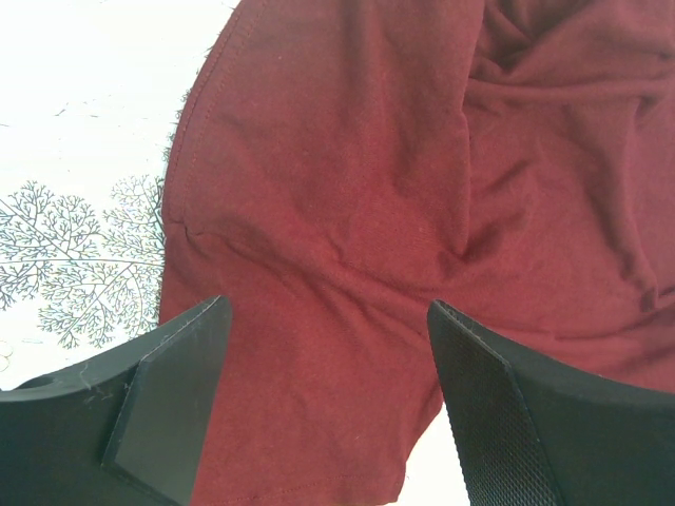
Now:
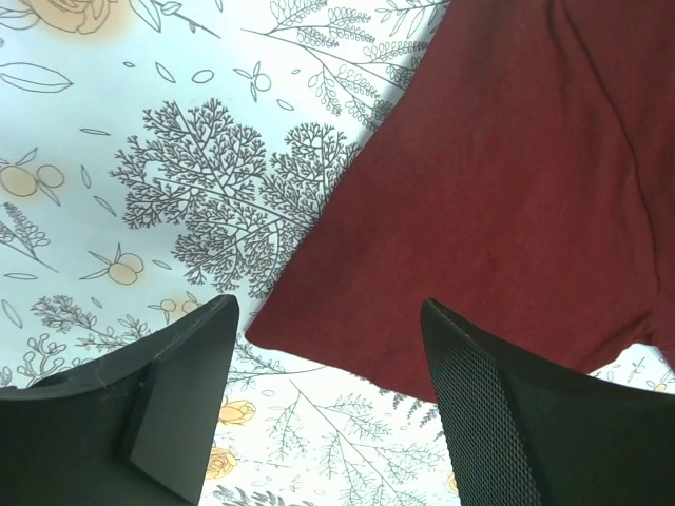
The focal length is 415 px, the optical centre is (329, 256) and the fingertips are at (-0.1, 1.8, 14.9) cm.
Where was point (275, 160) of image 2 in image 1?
[107, 216]
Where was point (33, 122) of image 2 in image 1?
out of view
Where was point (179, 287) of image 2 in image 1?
[57, 356]
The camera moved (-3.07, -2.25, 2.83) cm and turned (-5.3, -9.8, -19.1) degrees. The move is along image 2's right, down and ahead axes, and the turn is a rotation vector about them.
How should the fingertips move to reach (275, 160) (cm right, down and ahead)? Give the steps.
In image 1: (107, 216)
Lens distortion: small
Corrected for the turn = (107, 216) rotated by (5.3, 9.8, 19.1) degrees = (216, 125)
Parallax in x = 216 - 275 = -59 px
Pixels from centre = 216 - 329 = -113 px
Depth = (focal length · move right - pixels from centre · move ahead) / parallax = (415 · (-3.07) - (-113) · 2.83) / (-59) = (-1274.05 - (-319.79)) / (-59) = -954.26 / (-59) = 16.2 cm
Right of the camera = (x - centre x) · depth / focal length = (275 - 329) · 16.2 / 415 = -2.1 cm
Down from the camera = (y - centre y) · depth / focal length = (160 - 256) · 16.2 / 415 = -3.7 cm
From the fingertips = (right, down, depth) - fingertips = (-2.1, -3.7, 16.2) - (-0.1, 1.8, 14.9) = (-2.0, -5.5, 1.3) cm
Is that point where the fingertips would close? no
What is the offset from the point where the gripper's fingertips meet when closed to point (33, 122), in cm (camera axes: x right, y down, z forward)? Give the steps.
In image 1: out of view, so can't triangulate
Depth ≈ 13.6 cm
Right of the camera ≈ -9.9 cm
Down from the camera ≈ -4.5 cm
From the fingertips = (right, down, depth) - fingertips = (-9.9, -4.5, 13.6) - (-0.1, 1.8, 14.9) = (-9.8, -6.3, -1.3) cm
Is that point where the fingertips would close? no
